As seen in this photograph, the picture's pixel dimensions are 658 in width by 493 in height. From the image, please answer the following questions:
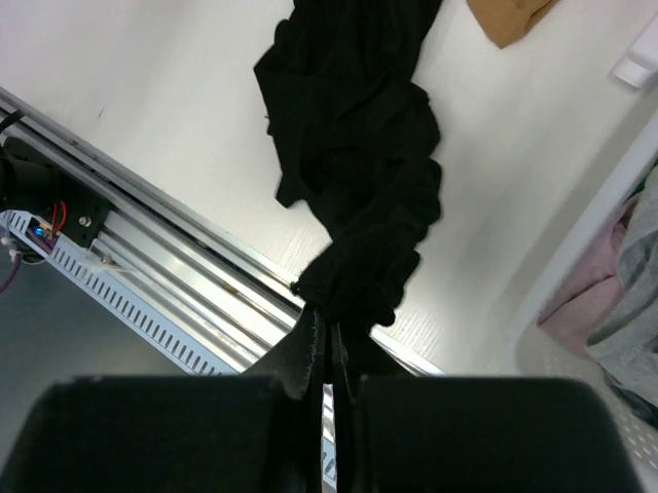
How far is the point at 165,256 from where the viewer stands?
0.484 meters

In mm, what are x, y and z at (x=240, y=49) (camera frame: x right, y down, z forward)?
(-106, -230, 456)

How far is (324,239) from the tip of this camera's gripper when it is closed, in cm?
27.9

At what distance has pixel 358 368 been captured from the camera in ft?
0.268

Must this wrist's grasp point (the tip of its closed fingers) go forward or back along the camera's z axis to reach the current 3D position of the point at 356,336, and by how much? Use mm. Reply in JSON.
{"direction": "back", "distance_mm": 47}

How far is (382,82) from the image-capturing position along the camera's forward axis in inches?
15.44

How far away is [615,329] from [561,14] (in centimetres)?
28.3

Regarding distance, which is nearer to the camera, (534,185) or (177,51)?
(534,185)

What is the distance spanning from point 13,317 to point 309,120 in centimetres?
50.2

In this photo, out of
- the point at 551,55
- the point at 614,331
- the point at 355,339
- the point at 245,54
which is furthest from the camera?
the point at 245,54

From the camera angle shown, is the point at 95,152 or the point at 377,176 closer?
the point at 377,176

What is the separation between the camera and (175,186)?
48.0cm

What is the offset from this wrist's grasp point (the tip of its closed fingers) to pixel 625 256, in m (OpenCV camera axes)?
(0.202, -0.016, 0.124)

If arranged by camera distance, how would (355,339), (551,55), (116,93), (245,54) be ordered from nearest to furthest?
(355,339) → (551,55) → (245,54) → (116,93)

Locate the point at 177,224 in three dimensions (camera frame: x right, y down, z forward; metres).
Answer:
(-0.187, -0.032, 0.482)

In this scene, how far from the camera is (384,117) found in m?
0.390

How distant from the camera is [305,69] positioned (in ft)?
1.355

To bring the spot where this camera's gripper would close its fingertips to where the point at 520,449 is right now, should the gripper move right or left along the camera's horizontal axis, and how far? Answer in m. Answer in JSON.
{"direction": "right", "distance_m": 0.016}

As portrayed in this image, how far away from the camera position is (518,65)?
1.225 ft

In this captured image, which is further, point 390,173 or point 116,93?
point 116,93

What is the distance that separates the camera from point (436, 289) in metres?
0.393

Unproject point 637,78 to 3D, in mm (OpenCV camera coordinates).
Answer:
(250, -142, 327)

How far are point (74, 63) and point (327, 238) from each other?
42.3cm

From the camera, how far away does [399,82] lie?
389 millimetres

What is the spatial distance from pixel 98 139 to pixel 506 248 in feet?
1.660

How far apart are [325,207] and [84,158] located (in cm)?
34.9

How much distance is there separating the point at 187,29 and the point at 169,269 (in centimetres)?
28.9
